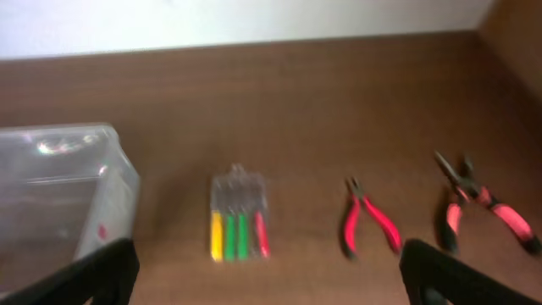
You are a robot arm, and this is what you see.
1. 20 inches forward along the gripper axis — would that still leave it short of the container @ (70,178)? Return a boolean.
false
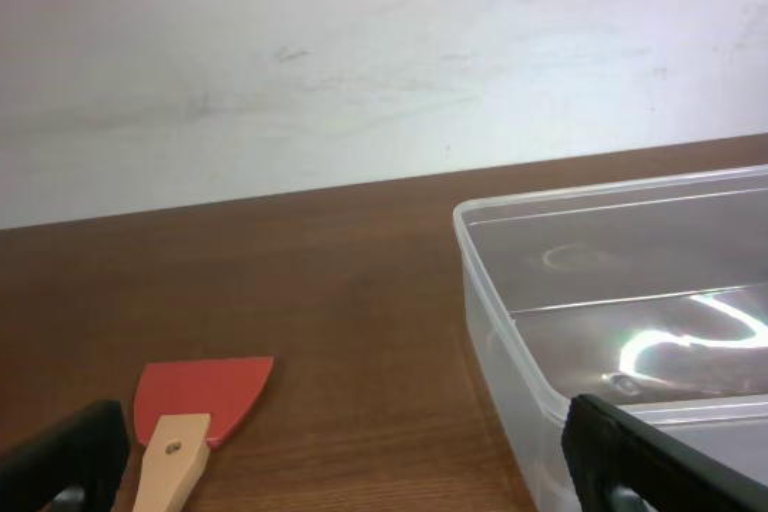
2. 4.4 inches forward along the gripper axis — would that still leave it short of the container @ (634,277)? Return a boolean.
true
